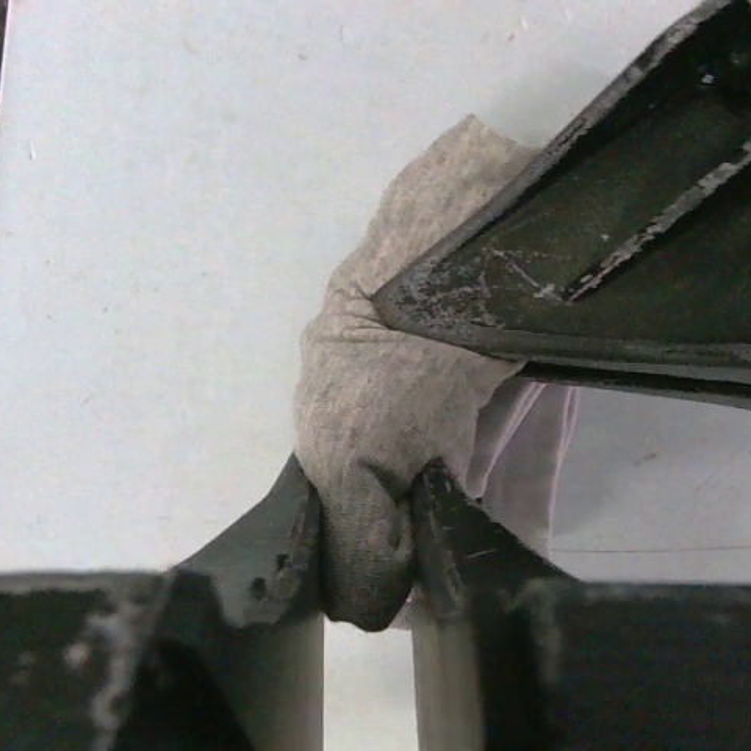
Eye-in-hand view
Q: What's the distance from the claw tips to the grey cloth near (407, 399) in cm? Roughly is fine.
A: ~3 cm.
